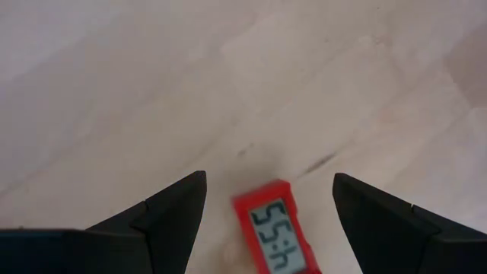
In this camera frame, is the small red timer above or below where the gripper is pointing, i.e. should it move up or down? Down.
